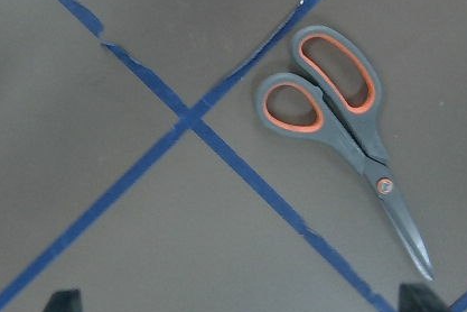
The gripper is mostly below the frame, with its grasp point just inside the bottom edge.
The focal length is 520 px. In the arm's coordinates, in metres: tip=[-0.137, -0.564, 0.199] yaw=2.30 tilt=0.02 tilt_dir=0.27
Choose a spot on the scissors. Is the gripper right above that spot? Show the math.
Scissors: pixel (344, 125)
Spot straight below the gripper: (220, 160)
Offset right in the picture ≈ 0.084 m
Offset up in the picture ≈ 0.024 m
Picture right, in the arm's axes = (cos(yaw), sin(yaw)) = (cos(2.30), sin(2.30)) = (-0.666, 0.746)
Picture up, in the arm's axes = (-sin(yaw), cos(yaw)) = (-0.746, -0.666)
Move = offset right · picture right + offset up · picture up = 0.084 · (-0.666, 0.746) + 0.024 · (-0.746, -0.666) = (-0.074, 0.047) m
Goal = tip + move = (-0.137, -0.564) + (-0.074, 0.047) = (-0.211, -0.517) m
Distance to move = √((-0.074)² + 0.047²) = 0.088 m
Lined up (within 0.02 m)? 0.088 ≥ 0.02, so no
